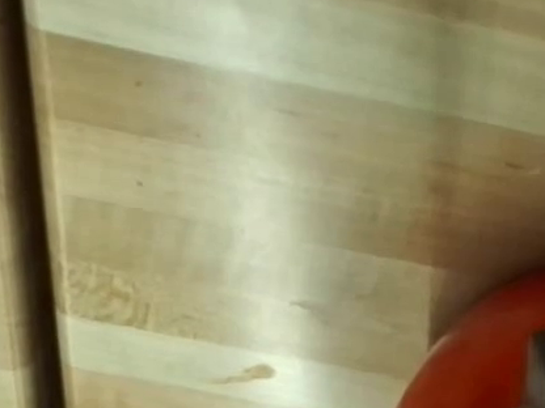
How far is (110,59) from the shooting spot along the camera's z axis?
253mm

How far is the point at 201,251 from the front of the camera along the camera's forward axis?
0.292 m

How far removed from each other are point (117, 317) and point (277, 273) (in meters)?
0.059

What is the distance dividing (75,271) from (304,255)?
7.3cm

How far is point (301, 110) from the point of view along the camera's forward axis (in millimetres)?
251

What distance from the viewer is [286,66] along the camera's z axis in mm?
244

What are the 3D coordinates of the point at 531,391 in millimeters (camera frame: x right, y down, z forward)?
(45, 33, 162)

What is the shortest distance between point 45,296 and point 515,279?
0.507 feet

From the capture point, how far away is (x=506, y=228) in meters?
0.263

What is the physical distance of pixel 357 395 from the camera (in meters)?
0.324

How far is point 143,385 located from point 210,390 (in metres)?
0.023

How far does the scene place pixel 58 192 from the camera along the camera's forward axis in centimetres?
28.7

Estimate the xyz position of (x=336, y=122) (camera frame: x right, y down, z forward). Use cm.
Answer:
(1.7, -2.1, 25.2)

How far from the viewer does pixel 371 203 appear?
26.7cm

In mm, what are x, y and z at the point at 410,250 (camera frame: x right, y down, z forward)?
(40, 13, 275)

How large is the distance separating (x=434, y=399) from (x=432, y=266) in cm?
5.4

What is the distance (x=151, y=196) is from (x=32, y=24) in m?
0.056

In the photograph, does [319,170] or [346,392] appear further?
[346,392]

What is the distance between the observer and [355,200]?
0.268 meters
